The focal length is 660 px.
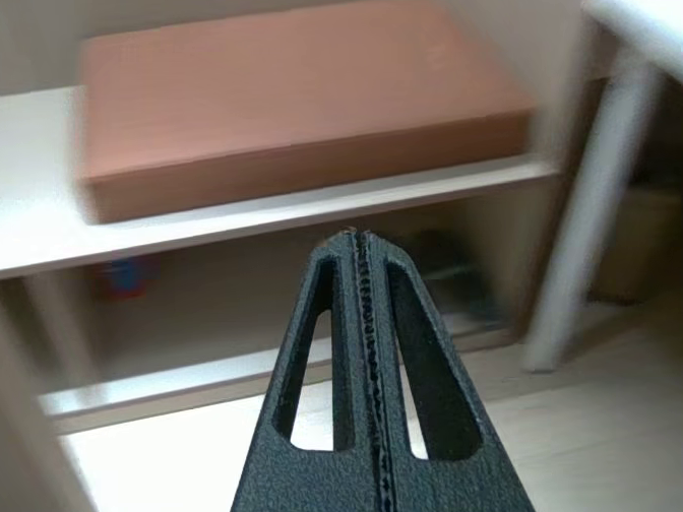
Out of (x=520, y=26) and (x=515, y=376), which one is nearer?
(x=520, y=26)

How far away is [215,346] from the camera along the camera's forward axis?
49.86 inches

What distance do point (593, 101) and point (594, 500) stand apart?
657mm

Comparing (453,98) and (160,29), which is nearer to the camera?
(453,98)

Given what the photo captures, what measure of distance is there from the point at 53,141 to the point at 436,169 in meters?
0.649

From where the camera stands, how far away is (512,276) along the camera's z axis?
125.5 centimetres

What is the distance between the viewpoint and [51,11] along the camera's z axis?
3.809 ft

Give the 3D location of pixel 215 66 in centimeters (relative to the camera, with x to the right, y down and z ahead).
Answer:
(-21.6, -32.0, 111.7)

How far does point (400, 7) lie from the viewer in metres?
1.285

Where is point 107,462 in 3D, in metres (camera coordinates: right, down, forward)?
(-0.424, 0.372, 1.137)

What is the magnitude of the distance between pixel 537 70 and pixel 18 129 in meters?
0.873

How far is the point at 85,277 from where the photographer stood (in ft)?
4.250

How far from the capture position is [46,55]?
1209mm

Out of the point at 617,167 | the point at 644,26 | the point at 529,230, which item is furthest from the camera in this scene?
the point at 529,230

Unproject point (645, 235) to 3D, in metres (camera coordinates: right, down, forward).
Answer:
(0.591, -0.039, 1.334)

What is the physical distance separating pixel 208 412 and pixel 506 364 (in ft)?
1.948

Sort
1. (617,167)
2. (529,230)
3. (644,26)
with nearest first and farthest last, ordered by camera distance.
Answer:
(644,26) → (617,167) → (529,230)

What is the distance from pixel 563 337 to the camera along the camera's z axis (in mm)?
1378

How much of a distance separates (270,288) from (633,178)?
0.735m

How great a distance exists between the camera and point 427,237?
4.763 ft

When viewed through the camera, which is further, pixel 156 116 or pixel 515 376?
pixel 515 376

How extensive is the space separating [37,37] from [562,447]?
121.2cm

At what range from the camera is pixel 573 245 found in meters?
1.098
